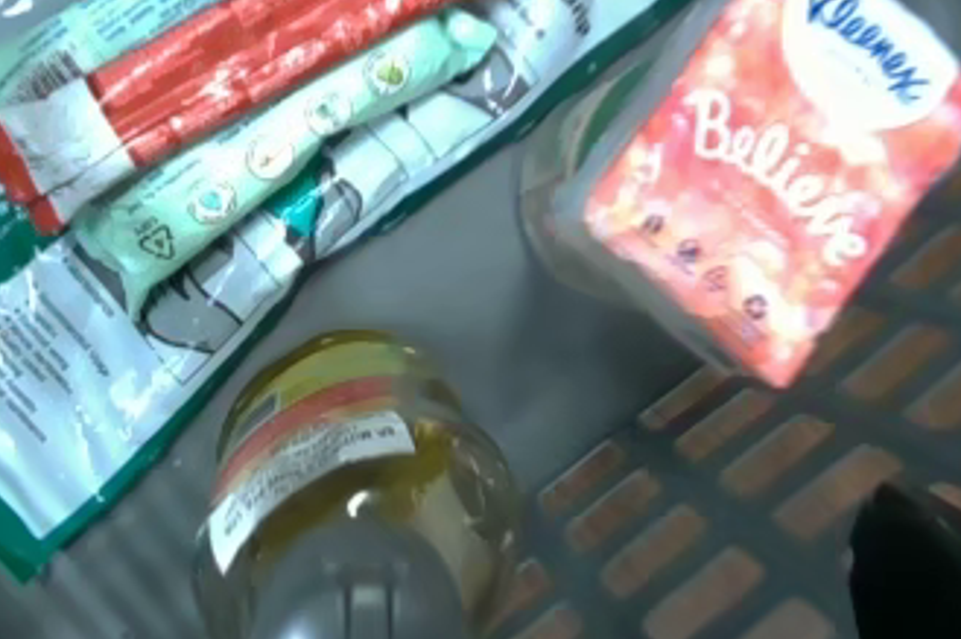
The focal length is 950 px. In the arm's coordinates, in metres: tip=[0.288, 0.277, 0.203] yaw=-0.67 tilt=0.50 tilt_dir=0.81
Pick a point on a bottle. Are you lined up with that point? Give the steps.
Bottle: at (357, 535)
Where the gripper would land: (347, 426)
Gap right in the picture ≈ 0.001 m
Gap up in the picture ≈ -0.009 m
Picture right, in the arm's axes = (cos(yaw), sin(yaw)) = (cos(-0.67), sin(-0.67)) = (0.784, -0.621)
Picture up, in the arm's axes = (-sin(yaw), cos(yaw)) = (0.621, 0.784)
Move = gap right × picture right + gap up × picture up = 0.001 × (0.784, -0.621) + (-0.009) × (0.621, 0.784) = (-0.005, -0.008) m
Goal = tip + move = (0.288, 0.277) + (-0.005, -0.008) = (0.283, 0.269) m
Distance to move = √((-0.005)² + (-0.008)²) = 0.009 m
Lined up (within 0.02 m)? 0.009 < 0.02, so yes
